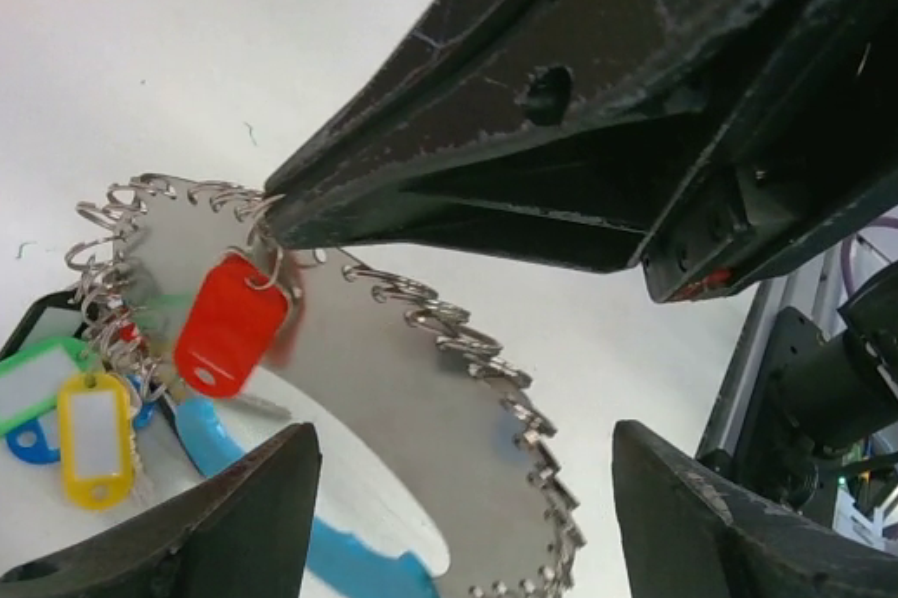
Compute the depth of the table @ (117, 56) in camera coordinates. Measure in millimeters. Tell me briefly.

Roughly 353 millimetres from the viewpoint.

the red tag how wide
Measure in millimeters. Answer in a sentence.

I'd put it at 22 millimetres.

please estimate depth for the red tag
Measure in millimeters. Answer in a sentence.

The depth is 171 millimetres.

